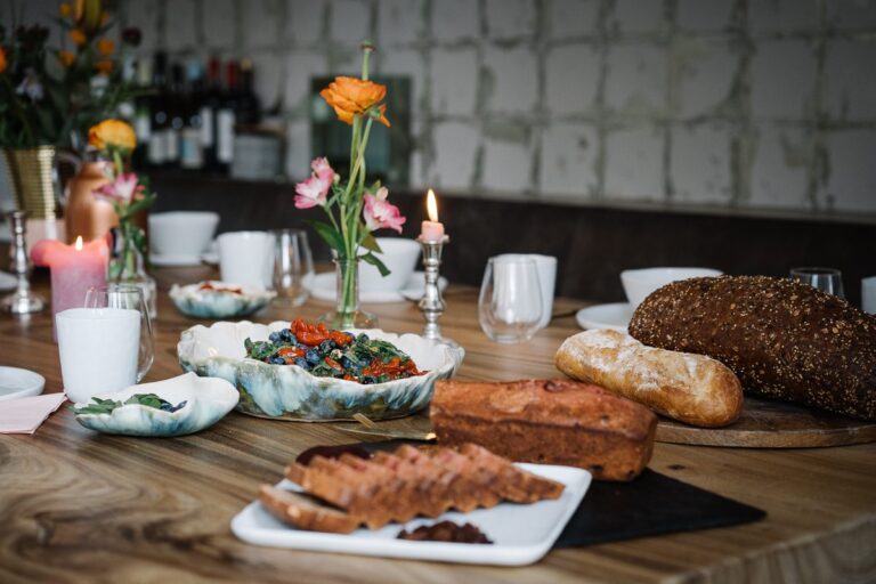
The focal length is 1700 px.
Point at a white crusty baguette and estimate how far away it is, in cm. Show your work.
Position in the image: (655, 378)
Opposite edges: (559, 348), (741, 405)
Size in the image = √((741 - 559)² + (405 - 348)²) = 191 px
True size ≈ 18.9 cm
Distance from the camera = focal length × true size / size in the image = 1700 × 18.9 / 191 = 168.2 cm
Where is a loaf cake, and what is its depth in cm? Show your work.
Position in the image: (546, 423)
Opposite edges: (432, 405), (651, 441)
Size in the image = √((651 - 432)² + (441 - 405)²) = 222 px
True size ≈ 19.8 cm
Distance from the camera = focal length × true size / size in the image = 1700 × 19.8 / 222 = 151.6 cm
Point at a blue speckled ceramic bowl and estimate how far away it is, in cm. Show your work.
Position in the image: (307, 387)
Opposite edges: (179, 362), (451, 375)
Size in the image = √((451 - 179)² + (375 - 362)²) = 272 px
True size ≈ 27.0 cm
Distance from the camera = focal length × true size / size in the image = 1700 × 27.0 / 272 = 168.8 cm
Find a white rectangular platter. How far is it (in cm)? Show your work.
Position in the image: (495, 522)
Opposite edges: (238, 536), (570, 516)
Size in the image = √((570 - 238)² + (536 - 516)²) = 333 px
True size ≈ 26.6 cm
Distance from the camera = focal length × true size / size in the image = 1700 × 26.6 / 333 = 135.8 cm
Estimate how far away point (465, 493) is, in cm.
138.7
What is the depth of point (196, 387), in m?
1.702
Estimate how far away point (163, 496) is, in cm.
146.9
